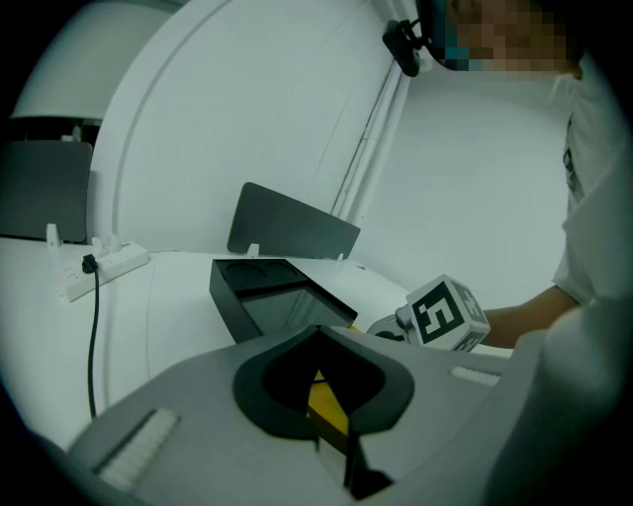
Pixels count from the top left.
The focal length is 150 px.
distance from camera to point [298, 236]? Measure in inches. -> Approx. 25.4 inches.
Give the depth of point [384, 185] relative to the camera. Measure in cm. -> Approx. 105.7 centimetres.
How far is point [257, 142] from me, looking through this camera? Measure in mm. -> Approx. 452 millimetres.
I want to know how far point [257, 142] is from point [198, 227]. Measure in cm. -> Approx. 37.1 centimetres.
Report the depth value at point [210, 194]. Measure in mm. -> Approx. 421 millimetres.
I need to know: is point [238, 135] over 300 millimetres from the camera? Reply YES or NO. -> YES.
